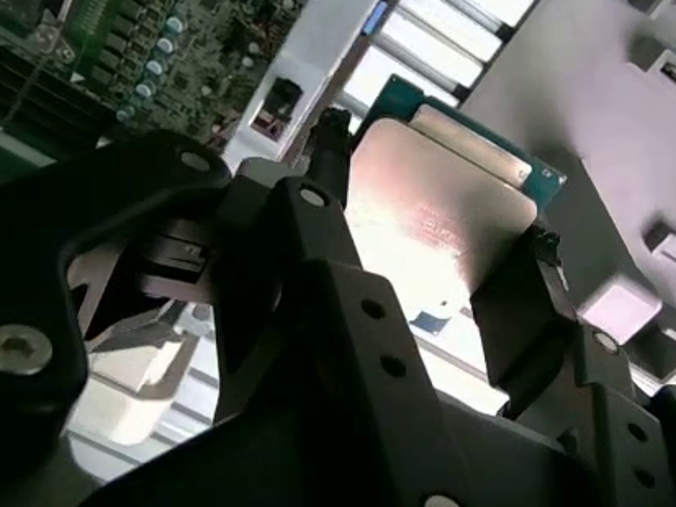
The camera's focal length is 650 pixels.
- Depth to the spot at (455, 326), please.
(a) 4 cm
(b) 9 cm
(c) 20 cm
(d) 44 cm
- d
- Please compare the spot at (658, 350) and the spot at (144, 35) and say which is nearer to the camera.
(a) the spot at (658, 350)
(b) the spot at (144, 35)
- b
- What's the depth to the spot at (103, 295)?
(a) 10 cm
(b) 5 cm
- a
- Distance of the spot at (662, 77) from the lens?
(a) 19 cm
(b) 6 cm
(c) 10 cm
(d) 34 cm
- d
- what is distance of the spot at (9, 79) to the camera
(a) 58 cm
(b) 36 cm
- b
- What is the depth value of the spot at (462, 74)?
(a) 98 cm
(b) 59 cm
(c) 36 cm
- c
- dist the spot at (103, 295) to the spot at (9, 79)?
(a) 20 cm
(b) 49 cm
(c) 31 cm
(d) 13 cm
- c
